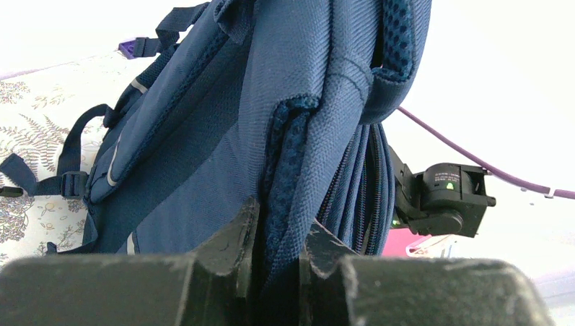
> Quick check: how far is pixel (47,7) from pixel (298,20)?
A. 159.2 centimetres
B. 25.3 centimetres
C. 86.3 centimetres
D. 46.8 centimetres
D
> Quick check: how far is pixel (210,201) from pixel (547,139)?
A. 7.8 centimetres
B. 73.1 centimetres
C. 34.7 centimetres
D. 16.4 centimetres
B
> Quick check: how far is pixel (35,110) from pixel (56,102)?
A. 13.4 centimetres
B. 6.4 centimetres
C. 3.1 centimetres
C
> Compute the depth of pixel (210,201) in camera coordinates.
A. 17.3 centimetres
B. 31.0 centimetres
A
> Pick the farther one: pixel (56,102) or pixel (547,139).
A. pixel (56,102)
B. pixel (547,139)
B
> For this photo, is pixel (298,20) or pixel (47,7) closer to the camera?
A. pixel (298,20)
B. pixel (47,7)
A
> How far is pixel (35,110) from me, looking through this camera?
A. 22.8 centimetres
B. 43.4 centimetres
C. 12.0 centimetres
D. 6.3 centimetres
B
